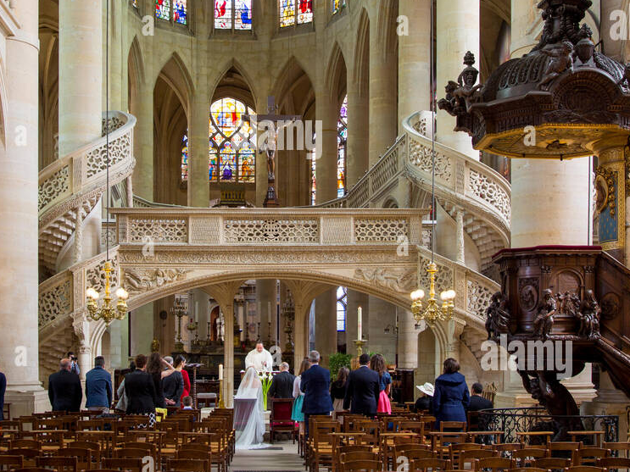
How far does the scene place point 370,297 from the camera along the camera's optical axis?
3354 cm

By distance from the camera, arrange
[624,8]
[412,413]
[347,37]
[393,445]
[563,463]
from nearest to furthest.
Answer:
[563,463], [393,445], [624,8], [412,413], [347,37]

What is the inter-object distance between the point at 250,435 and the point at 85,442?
9.39 meters

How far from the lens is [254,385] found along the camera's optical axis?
2008cm

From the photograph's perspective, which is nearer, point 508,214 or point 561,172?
point 561,172

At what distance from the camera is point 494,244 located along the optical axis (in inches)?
985

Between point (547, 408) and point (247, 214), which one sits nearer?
point (547, 408)

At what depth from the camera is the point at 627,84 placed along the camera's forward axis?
11.8 metres

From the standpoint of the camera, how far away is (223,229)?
25.8m

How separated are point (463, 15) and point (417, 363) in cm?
920

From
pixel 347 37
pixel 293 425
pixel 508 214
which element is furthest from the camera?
pixel 347 37

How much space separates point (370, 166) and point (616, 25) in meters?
22.5

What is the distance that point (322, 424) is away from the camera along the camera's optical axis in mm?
14456

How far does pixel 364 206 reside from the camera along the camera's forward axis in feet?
114

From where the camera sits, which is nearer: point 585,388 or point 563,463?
point 563,463

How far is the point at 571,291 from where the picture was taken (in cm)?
1209

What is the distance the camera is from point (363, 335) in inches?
1515

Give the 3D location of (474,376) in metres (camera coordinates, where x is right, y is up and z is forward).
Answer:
(3.43, -3.03, 25.84)

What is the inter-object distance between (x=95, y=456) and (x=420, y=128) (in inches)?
780

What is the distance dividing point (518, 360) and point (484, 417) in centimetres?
291

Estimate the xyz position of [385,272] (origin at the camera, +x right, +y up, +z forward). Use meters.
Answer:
(1.52, -0.79, 25.82)

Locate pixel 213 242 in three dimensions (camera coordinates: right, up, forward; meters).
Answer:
(-2.21, -0.15, 25.75)

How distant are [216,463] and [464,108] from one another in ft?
16.6
